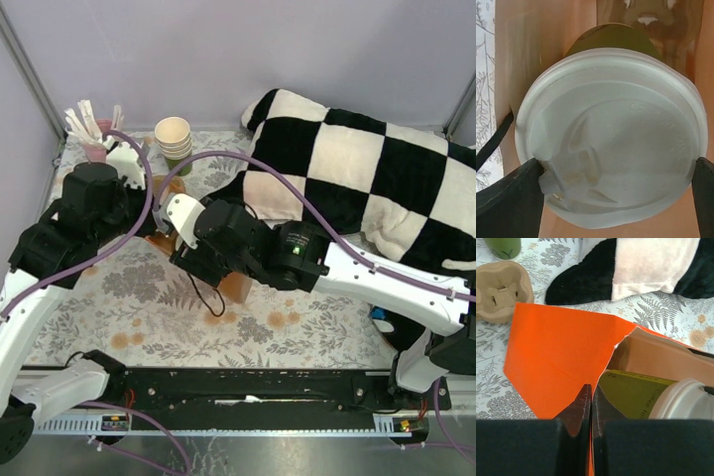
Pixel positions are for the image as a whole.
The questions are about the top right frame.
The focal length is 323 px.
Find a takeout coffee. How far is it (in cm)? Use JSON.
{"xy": [610, 132], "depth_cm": 13.4}
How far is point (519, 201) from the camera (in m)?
0.109
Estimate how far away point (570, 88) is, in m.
0.124
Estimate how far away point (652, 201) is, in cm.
15.1
